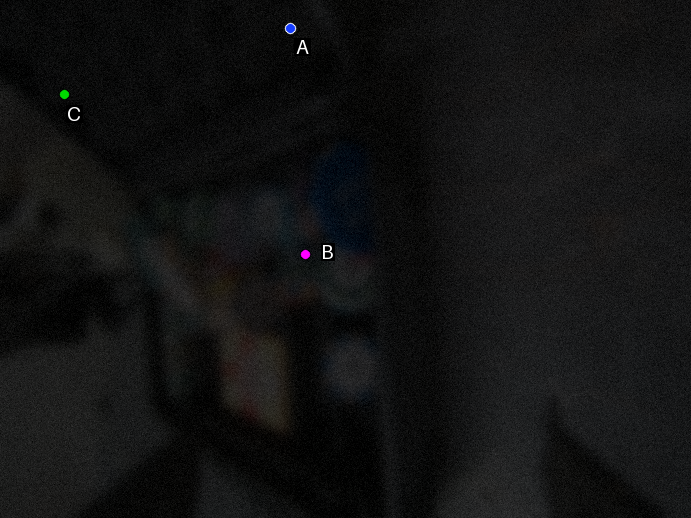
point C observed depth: 11.9 inches.
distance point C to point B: 9.8 inches.
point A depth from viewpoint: 6.4 inches.
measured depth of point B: 8.8 inches.
